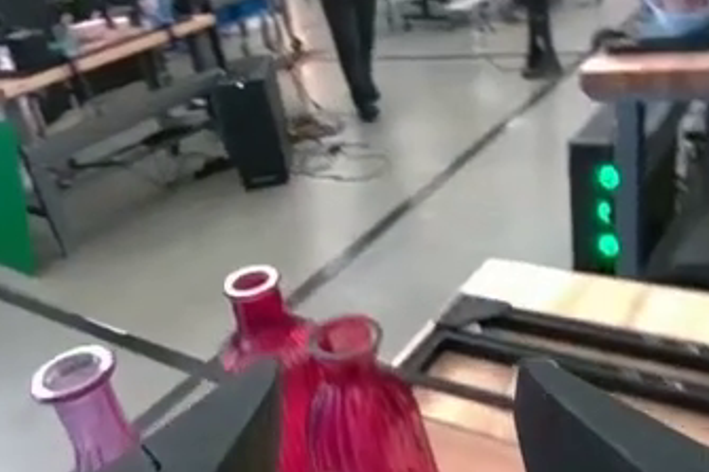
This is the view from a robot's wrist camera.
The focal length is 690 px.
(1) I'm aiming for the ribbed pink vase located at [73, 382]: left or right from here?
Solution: left
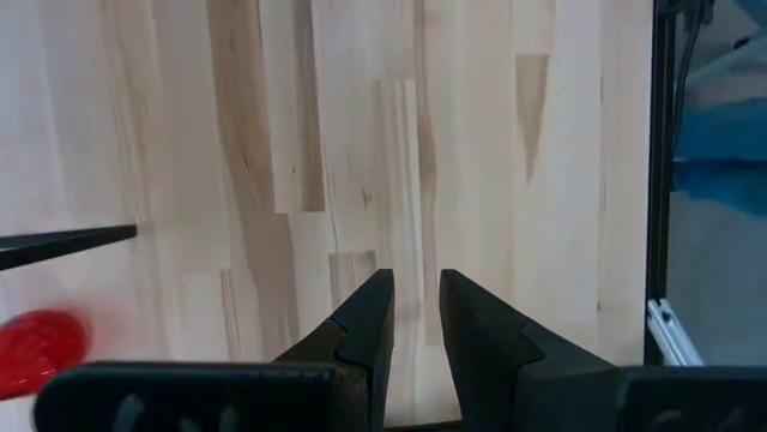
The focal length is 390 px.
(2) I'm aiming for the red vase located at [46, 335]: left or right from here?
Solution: left
